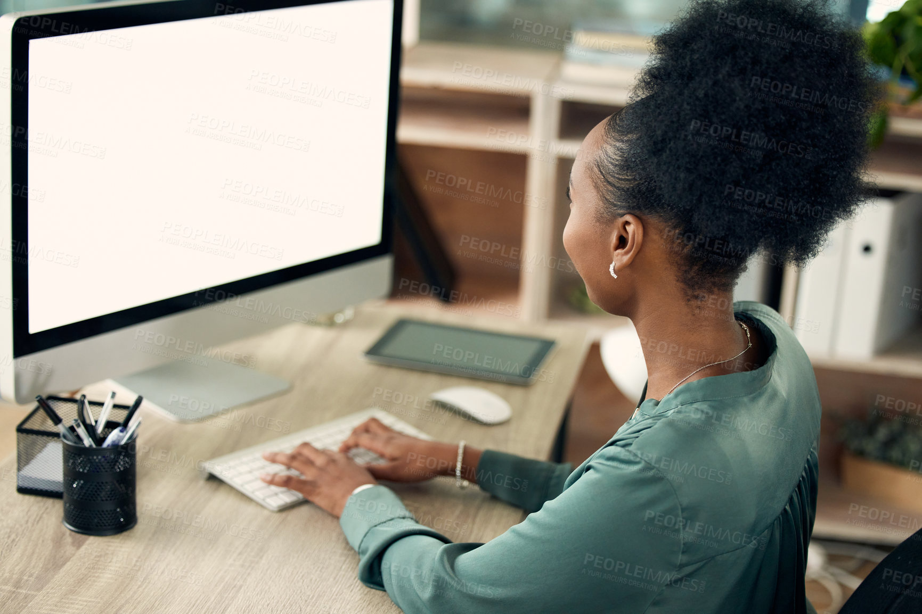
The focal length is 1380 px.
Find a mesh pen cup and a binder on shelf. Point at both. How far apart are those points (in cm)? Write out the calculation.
Mesh pen cup: at (99, 488), depth: about 142.8 cm
Binder on shelf: at (821, 296), depth: about 245.7 cm
Gap in the image plane: about 103.7 cm
Depth gap = 245.7 - 142.8 = 102.9 cm
Distance = sqrt(gap in the image plane^2 + depth gap^2) = sqrt(103.7^2 + 102.9^2) = 146.1 cm
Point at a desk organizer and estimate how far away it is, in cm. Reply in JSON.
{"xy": [48, 446], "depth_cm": 149.3}
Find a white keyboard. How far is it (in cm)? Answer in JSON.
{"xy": [317, 437], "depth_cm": 165.2}
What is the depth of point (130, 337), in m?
1.61
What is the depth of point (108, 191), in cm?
154.7
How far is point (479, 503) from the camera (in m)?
1.57
